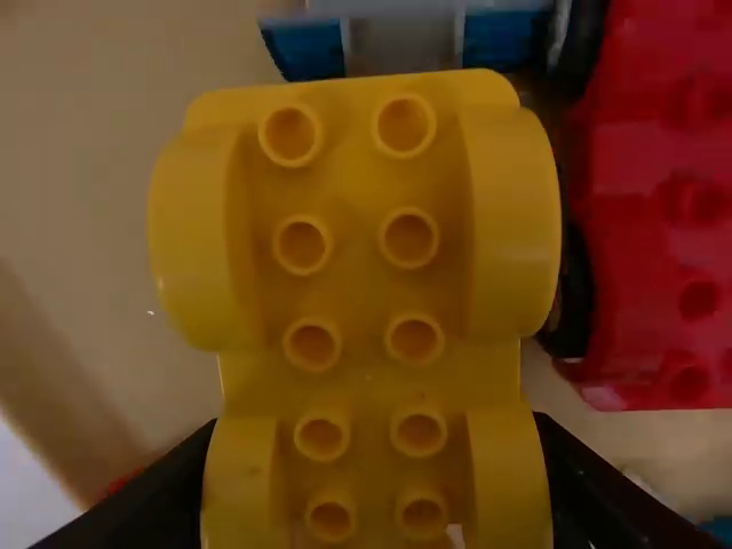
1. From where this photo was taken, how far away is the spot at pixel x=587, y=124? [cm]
Maybe 7.2 centimetres.
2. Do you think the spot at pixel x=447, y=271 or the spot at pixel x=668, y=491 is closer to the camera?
The spot at pixel x=447, y=271, it seems.
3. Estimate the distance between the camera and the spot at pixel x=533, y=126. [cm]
The depth is 6.1 centimetres.
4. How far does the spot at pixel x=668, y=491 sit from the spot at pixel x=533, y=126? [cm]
Somewhere around 11.0 centimetres.
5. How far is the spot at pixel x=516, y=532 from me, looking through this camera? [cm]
The camera is 5.9 centimetres from the spot at pixel x=516, y=532.
